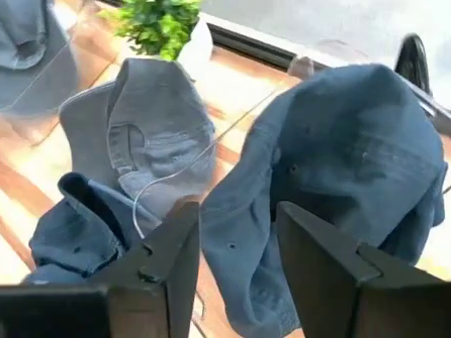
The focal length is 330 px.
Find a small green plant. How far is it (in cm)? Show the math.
Location: (158, 14)
Endpoints: (122, 5), (196, 21)
Apparent size = √((196 - 122)² + (21 - 5)²) = 76 px
Actual size ≈ 8.6 cm
Depth = focal length × actual size / apparent size = 330 × 8.6 / 76 = 37.3 cm
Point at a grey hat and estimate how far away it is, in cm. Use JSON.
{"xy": [2, 36], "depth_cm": 51.9}
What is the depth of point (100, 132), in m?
0.455
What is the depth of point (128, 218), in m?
0.360
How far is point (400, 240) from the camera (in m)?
0.214
